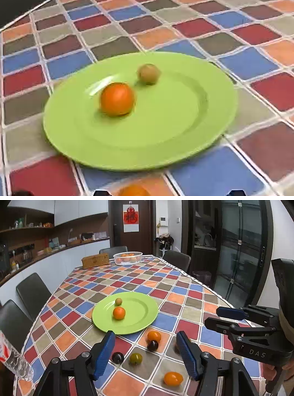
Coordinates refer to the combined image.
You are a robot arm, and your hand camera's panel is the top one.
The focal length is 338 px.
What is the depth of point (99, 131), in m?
0.358
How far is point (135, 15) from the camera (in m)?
0.647
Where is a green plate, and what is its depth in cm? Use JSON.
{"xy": [197, 143], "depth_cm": 31.3}
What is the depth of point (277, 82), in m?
0.419
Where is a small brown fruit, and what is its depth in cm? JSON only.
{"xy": [148, 74], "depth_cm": 41.2}
